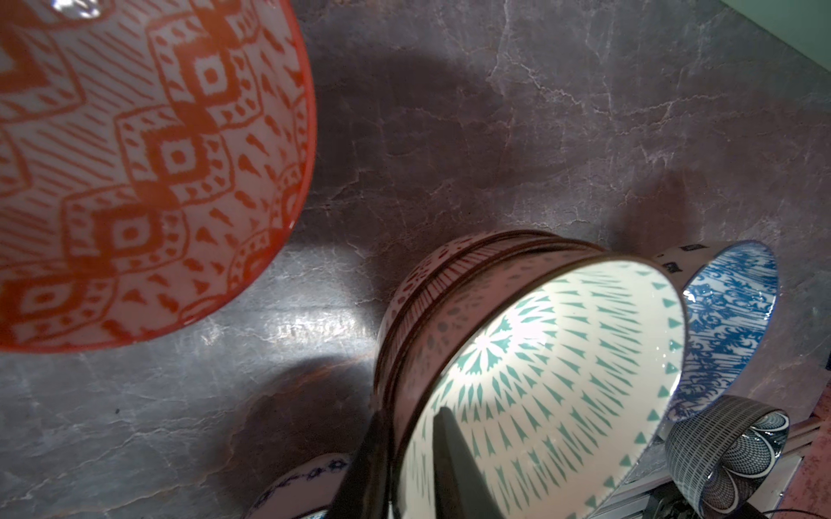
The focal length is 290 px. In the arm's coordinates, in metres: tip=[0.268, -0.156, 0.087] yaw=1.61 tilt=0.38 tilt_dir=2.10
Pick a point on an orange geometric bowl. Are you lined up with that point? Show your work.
Orange geometric bowl: pixel (160, 130)
Where the gripper would land: (367, 314)
Gap right in the picture ≈ -0.074 m
Gap up in the picture ≈ 0.087 m
Picture right, in the arm's axes = (cos(yaw), sin(yaw)) = (cos(1.61), sin(1.61)) = (-0.039, 0.999)
Picture up, in the arm's axes = (-sin(yaw), cos(yaw)) = (-0.999, -0.039)
Move = gap right * picture right + gap up * picture up = -0.074 * (-0.039, 0.999) + 0.087 * (-0.999, -0.039) = (-0.084, -0.077) m
New position = tip + move = (0.268, -0.156) + (-0.084, -0.077) = (0.184, -0.233) m
Distance to move = sqrt((-0.084)^2 + (-0.077)^2) = 0.114 m
Lined up (within 0.02 m)? 0.114 >= 0.02, so no
